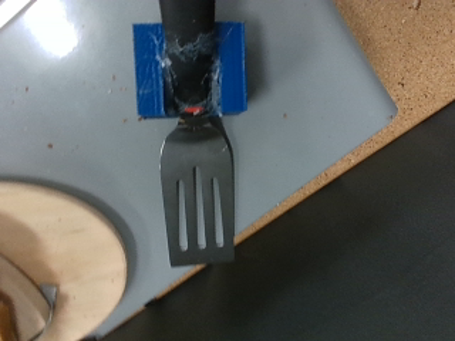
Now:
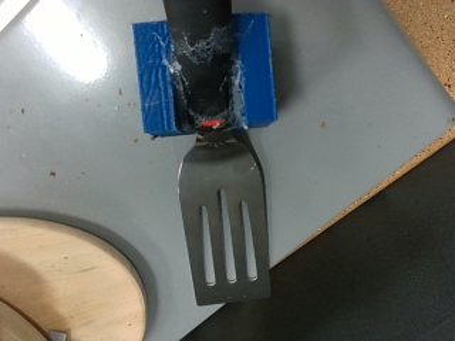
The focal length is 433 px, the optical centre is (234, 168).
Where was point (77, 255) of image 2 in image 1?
[69, 217]
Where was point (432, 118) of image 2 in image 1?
[375, 115]
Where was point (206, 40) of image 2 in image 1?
[193, 43]
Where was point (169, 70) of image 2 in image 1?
[161, 64]
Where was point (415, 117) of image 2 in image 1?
[361, 113]
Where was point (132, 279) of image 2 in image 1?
[117, 240]
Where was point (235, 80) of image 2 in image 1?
[214, 76]
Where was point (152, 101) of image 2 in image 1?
[146, 89]
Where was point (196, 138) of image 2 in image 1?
[178, 122]
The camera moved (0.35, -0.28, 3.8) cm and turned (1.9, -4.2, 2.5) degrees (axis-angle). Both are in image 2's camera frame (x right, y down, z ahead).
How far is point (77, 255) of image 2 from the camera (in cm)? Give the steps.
Match in image 1: (69, 217)
Lens distortion: small
With the camera's turn undone = (69, 217) rotated by (-1.9, 4.2, -2.5) degrees = (106, 237)
Shift in x = 106 − 77 = 29 px
Pixels from centre = 106 − 234 = -128 px
Depth = (focal length × move right − pixels from centre × move ahead) ÷ shift = (433 × 0.35 − (-128) × 3.8) ÷ 29 = (151.55 − (-486.4)) ÷ 29 = 637.95 ÷ 29 = 22.0 cm
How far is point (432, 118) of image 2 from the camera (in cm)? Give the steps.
Match in image 1: (375, 115)
Lens distortion: small
With the camera's turn undone = (375, 115) rotated by (-1.9, 4.2, -2.5) degrees = (408, 121)
Shift in x = 408 − 432 = -24 px
Pixels from centre = 408 − 234 = 174 px
Depth = (focal length × move right − pixels from centre × move ahead) ÷ shift = (433 × 0.35 − 174 × 3.8) ÷ (-24) = (151.55 − 661.2) ÷ (-24) = -509.65 ÷ (-24) = 21.2 cm
